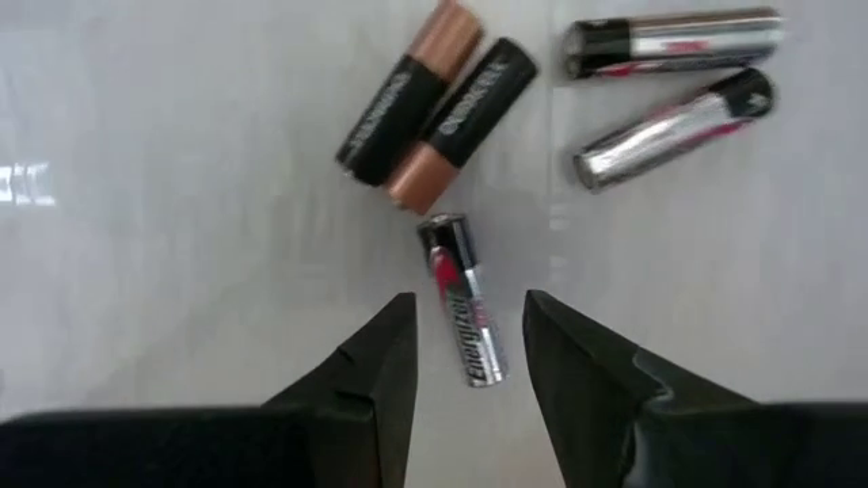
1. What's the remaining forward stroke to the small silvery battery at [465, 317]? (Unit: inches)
0.5
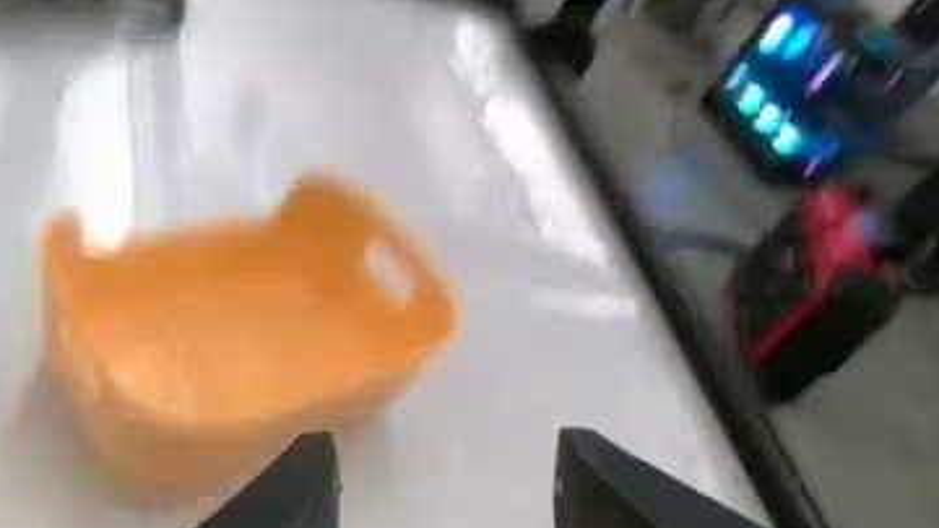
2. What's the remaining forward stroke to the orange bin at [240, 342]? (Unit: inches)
9.8
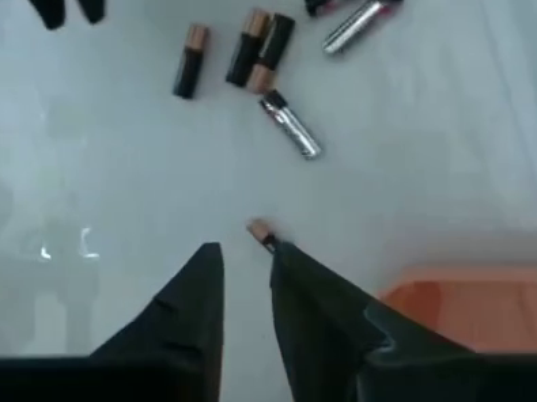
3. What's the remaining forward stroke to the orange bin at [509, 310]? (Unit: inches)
4.3
